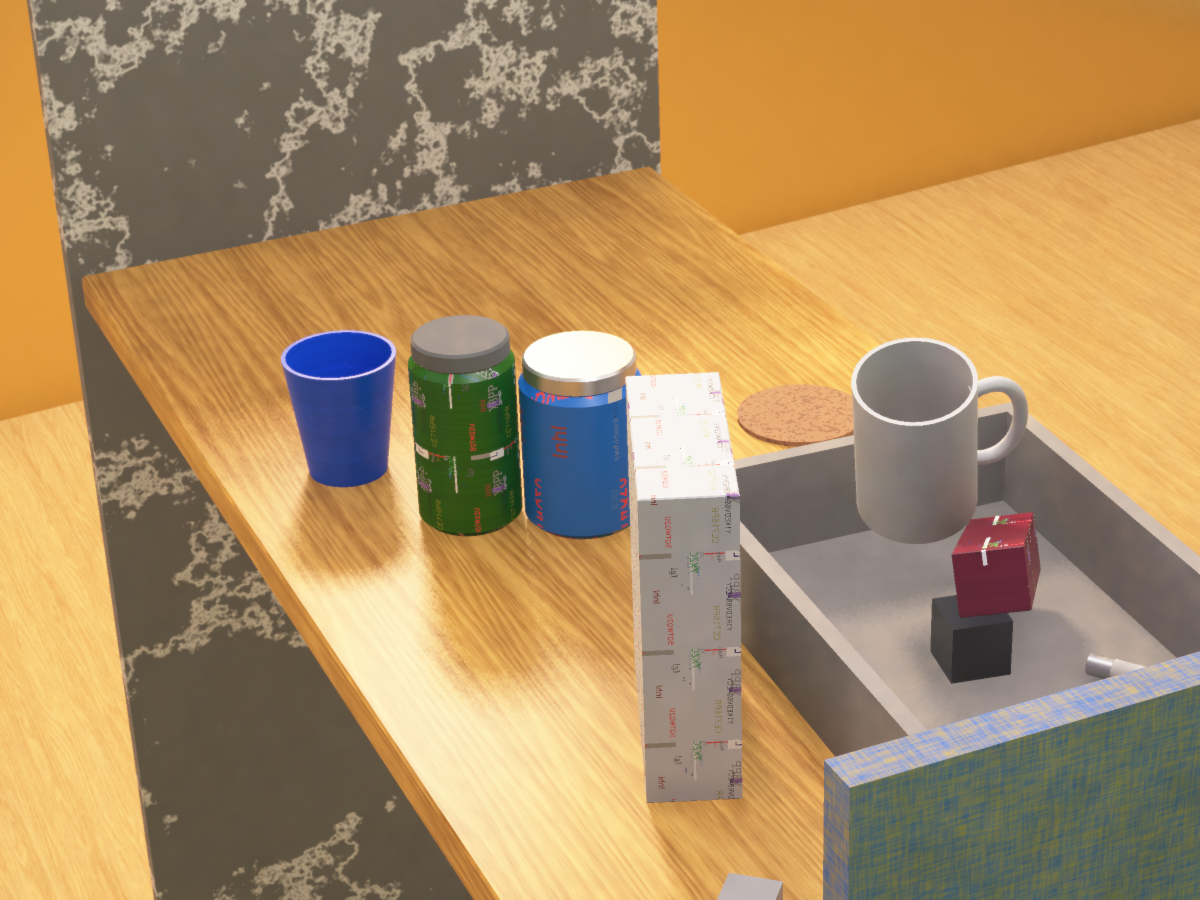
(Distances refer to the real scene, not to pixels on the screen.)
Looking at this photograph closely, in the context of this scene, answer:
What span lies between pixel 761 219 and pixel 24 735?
1809 millimetres

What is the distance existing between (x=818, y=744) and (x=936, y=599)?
135 mm

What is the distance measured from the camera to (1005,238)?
440.3cm

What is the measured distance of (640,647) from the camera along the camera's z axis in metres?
1.523

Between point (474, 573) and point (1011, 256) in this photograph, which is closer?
point (474, 573)

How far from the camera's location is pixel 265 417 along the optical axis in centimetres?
202.0

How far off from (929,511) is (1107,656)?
5.82 inches

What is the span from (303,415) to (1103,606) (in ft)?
1.948

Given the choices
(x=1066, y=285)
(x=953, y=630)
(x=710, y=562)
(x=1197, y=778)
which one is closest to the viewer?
(x=1197, y=778)

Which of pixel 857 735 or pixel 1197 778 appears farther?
pixel 857 735

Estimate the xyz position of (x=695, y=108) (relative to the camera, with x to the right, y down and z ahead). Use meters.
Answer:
(0.160, -0.572, 4.305)

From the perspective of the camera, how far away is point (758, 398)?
6.600 feet

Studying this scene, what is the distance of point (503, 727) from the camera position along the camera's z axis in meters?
1.623

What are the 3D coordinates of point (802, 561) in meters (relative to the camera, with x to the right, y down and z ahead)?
(0.141, 0.078, 1.788)

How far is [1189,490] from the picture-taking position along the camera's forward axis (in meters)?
3.595

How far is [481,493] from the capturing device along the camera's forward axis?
1.820 m

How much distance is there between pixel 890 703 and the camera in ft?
4.911
